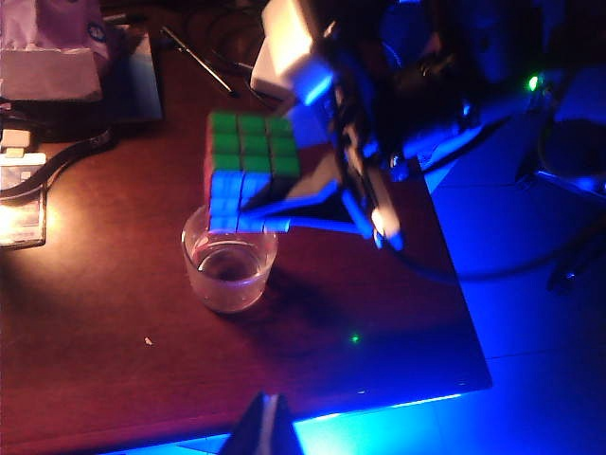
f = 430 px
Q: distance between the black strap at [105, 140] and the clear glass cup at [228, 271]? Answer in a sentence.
From the black strap at [105, 140] to the clear glass cup at [228, 271] it is 209 millimetres.
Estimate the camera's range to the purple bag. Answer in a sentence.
In camera coordinates, the purple bag has a depth of 424 millimetres.
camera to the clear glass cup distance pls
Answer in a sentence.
The clear glass cup is at a depth of 439 millimetres.
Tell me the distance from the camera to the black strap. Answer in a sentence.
The range from the camera to the black strap is 484 millimetres.
